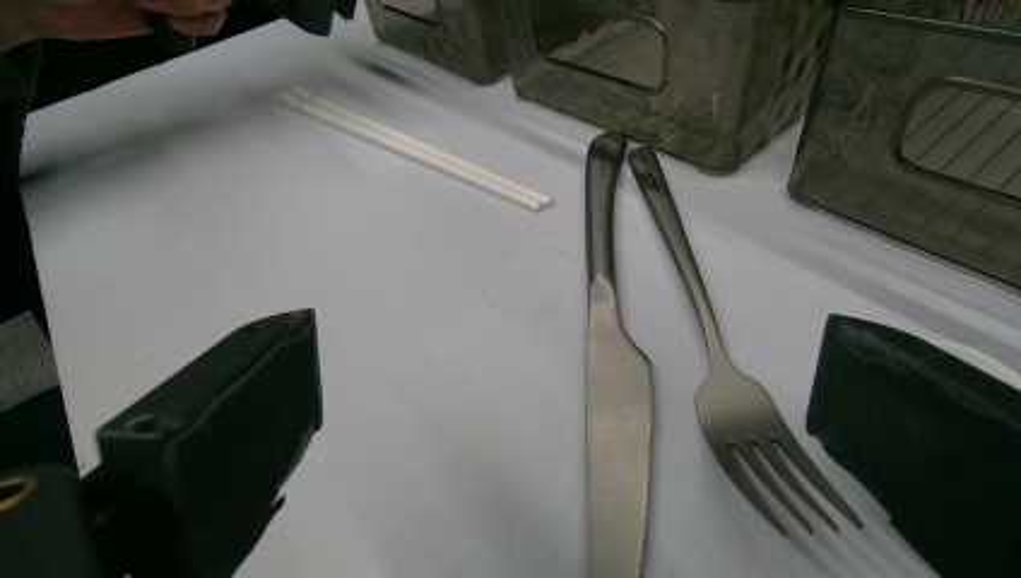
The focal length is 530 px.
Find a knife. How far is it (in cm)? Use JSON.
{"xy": [617, 372], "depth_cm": 17.3}
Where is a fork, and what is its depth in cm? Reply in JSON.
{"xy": [745, 429], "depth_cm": 15.2}
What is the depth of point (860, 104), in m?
0.175
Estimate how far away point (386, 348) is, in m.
0.199
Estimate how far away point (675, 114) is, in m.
0.232
